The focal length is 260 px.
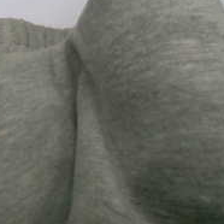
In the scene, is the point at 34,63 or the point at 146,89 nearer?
the point at 146,89

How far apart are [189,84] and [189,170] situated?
1.8 centimetres

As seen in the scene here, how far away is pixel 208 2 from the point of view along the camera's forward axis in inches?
2.58

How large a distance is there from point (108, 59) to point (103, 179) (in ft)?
0.10

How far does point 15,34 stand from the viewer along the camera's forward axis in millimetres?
108

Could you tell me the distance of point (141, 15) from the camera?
0.07 meters

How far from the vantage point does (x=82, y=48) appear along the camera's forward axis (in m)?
0.08

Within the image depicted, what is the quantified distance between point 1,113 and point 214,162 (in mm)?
59

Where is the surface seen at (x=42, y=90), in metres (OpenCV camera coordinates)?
(-0.023, -0.007, 0.084)

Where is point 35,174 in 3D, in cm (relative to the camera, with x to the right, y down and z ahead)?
(-2.2, 1.8, 7.2)

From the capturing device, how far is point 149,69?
0.06m

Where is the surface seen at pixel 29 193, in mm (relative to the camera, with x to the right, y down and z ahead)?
(-23, 23, 70)

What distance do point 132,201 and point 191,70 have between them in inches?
1.30

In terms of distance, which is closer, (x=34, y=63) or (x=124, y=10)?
(x=124, y=10)

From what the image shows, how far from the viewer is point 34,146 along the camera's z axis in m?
0.07

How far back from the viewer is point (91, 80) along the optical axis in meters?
0.08

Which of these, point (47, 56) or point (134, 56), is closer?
point (134, 56)

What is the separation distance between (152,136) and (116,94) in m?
0.01

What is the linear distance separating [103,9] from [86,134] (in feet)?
0.12

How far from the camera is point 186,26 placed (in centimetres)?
6.2

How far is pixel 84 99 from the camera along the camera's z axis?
0.261 feet
